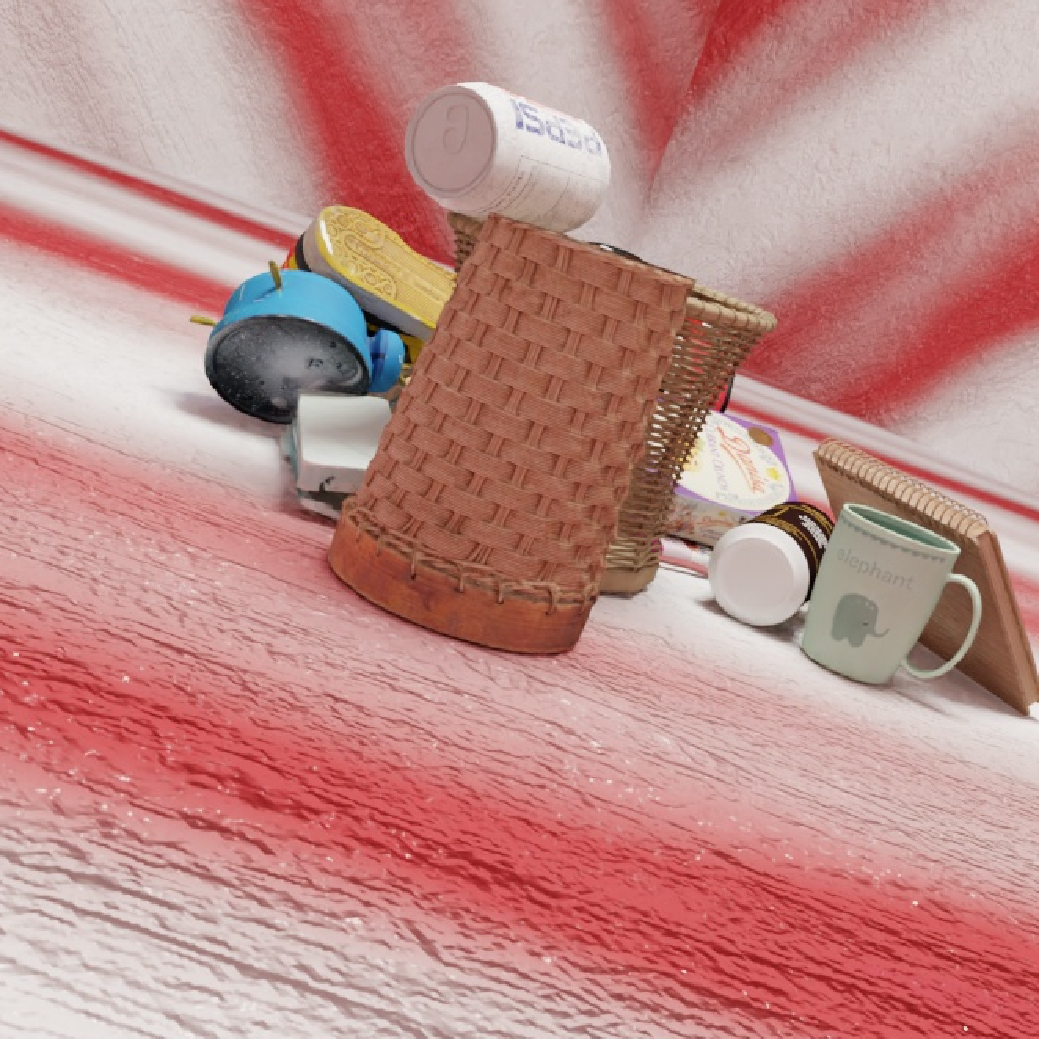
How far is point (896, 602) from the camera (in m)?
0.919
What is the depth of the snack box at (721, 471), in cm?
116.1
